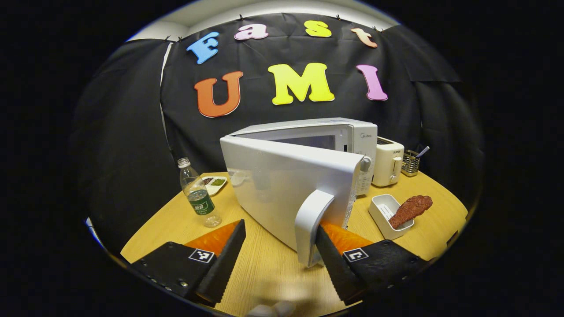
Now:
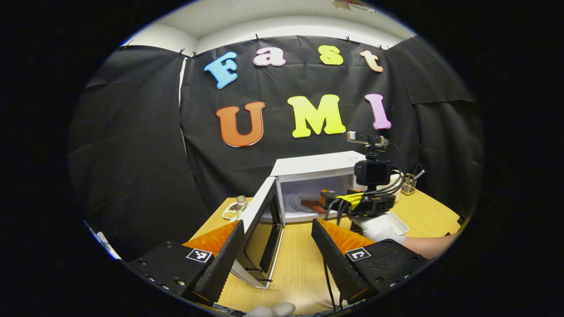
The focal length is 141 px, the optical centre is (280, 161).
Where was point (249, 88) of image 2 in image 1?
[228, 60]
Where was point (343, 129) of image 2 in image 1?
[331, 97]
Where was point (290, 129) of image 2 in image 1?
[270, 97]
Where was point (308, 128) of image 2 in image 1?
[290, 95]
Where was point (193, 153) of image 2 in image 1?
[171, 128]
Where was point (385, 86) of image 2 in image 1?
[380, 60]
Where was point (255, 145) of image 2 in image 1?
[232, 115]
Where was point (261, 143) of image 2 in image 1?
[238, 112]
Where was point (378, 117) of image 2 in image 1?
[372, 87]
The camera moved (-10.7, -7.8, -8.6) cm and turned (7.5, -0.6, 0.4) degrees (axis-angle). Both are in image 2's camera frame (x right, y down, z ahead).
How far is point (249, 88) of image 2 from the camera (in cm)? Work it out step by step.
Same point in image 1: (228, 60)
Lens distortion: too large to triangulate
Estimated depth ≈ 74.2 cm
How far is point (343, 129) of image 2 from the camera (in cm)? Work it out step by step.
Same point in image 1: (331, 97)
Lens distortion: too large to triangulate
Estimated depth ≈ 78.5 cm
